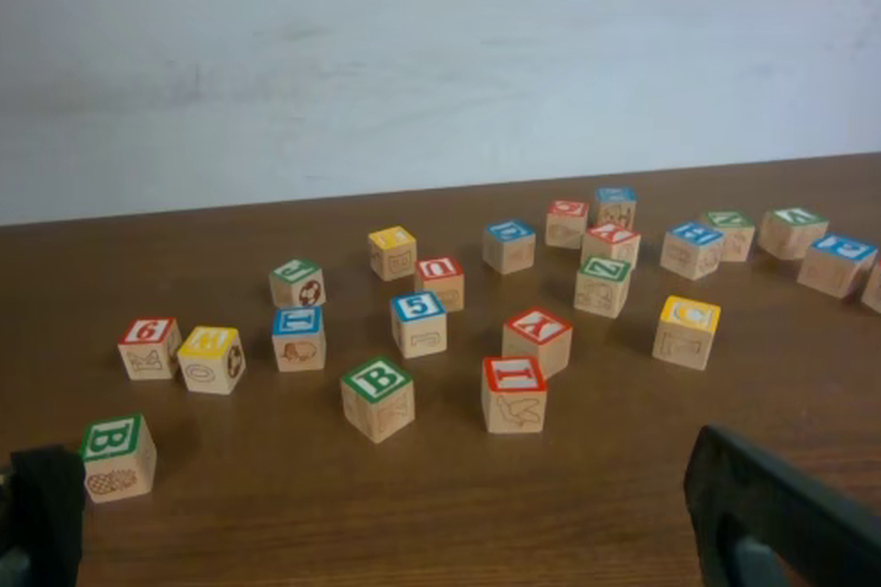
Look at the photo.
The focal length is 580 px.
L/R of the ladybird-marked cube at (120, 452) w.r.t. gripper = Left.
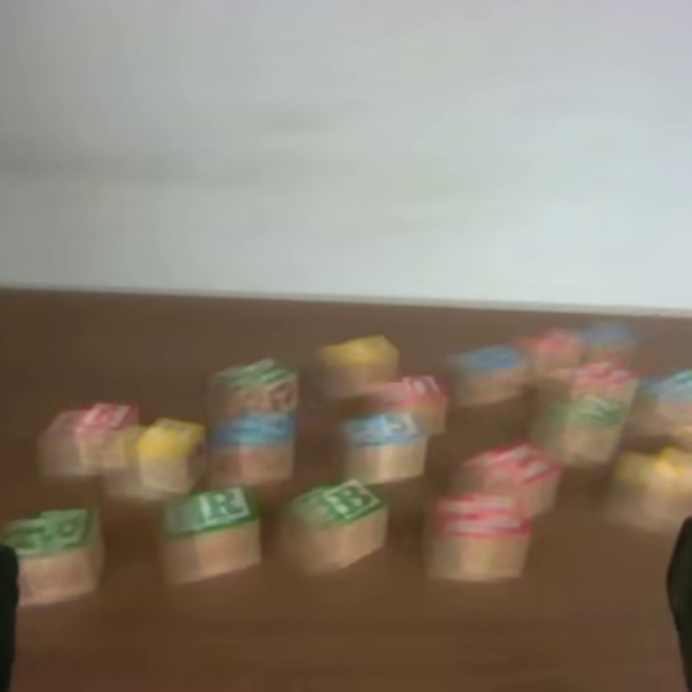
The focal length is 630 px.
L/R of the ladybird-marked cube at (214, 518) w.r.t. gripper = Left.
